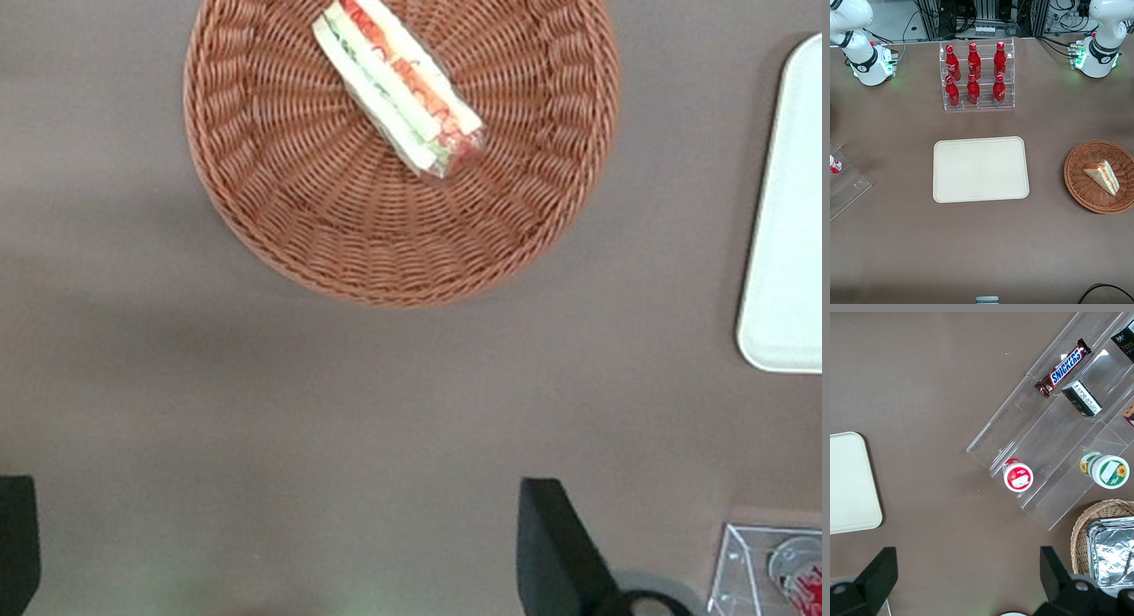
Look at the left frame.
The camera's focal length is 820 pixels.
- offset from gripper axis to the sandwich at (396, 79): right: 47 millimetres and up: 86 millimetres
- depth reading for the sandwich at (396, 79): 508 millimetres
